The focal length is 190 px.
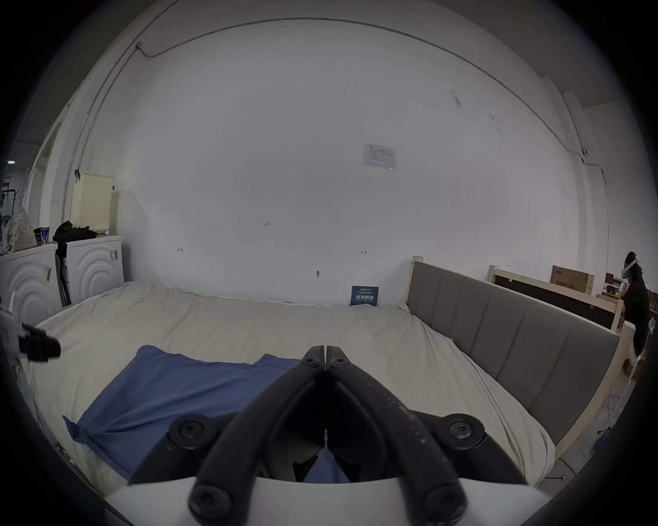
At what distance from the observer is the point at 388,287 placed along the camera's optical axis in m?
1.236

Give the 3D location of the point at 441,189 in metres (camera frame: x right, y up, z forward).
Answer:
(0.791, 0.522, 1.169)

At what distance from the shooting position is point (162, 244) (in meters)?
1.071

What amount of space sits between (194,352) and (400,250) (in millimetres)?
1212

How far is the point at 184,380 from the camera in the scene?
0.369 metres

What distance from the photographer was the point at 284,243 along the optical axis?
3.761 ft

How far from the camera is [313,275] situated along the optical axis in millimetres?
1187

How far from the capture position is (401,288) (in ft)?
4.083

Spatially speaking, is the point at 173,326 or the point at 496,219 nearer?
the point at 173,326

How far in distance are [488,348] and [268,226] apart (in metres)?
1.216

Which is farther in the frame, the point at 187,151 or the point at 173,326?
the point at 187,151

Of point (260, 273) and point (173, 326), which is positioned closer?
point (173, 326)

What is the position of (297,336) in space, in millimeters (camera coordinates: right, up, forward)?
(-127, -290, 737)

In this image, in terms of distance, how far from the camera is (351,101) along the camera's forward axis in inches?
40.53

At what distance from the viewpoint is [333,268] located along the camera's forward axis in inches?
46.91

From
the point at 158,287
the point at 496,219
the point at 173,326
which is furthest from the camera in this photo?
the point at 496,219

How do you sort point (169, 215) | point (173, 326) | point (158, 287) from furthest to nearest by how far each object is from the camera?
point (169, 215) → point (158, 287) → point (173, 326)

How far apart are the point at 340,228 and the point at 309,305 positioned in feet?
1.626

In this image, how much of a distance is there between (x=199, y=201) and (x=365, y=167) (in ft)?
3.593

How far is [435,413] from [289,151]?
1387mm

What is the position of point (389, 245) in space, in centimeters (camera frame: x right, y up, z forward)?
(38.5, 11.7, 119.9)

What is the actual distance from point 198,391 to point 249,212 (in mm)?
998

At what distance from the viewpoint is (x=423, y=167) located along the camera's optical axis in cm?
113.8
